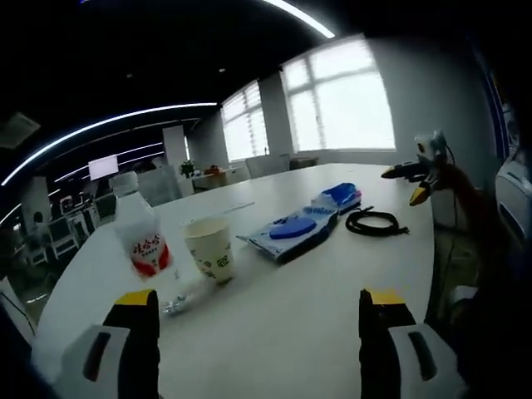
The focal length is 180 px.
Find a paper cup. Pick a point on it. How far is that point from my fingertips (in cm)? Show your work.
Where the fingertips would meet: pixel (260, 279), depth: about 12.4 cm
Paper cup: pixel (208, 237), depth: about 20.4 cm
Forward = object depth - fingertip depth = 20.4 - 12.4 = 8.0 cm
Right of the fingertips: about -6.5 cm
Down from the fingertips: about -1.9 cm
Total distance = sqrt(forward^2 + right^2 + down^2) = sqrt(8.0^2 + (-6.5)^2 + (-1.9)^2) = 10.5 cm
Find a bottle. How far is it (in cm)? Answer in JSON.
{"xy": [137, 224], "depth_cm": 14.3}
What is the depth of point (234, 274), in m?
0.254
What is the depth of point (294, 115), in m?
2.759
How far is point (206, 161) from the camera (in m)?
5.858
